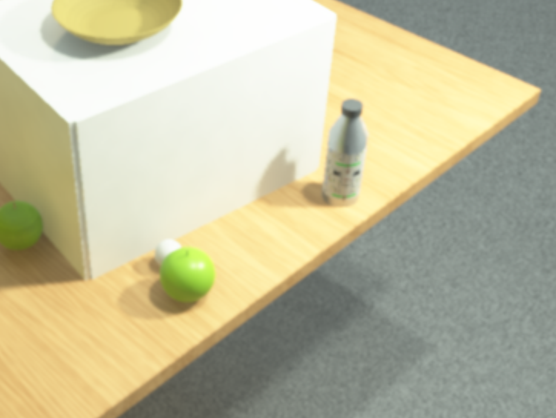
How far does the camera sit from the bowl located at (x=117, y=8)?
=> 1.28 m
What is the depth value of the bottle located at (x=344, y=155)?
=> 1.34 m
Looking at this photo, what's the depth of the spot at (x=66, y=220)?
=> 1.22 m
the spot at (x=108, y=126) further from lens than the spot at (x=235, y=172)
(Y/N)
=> N
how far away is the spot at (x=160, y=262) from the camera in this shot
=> 1.26 m
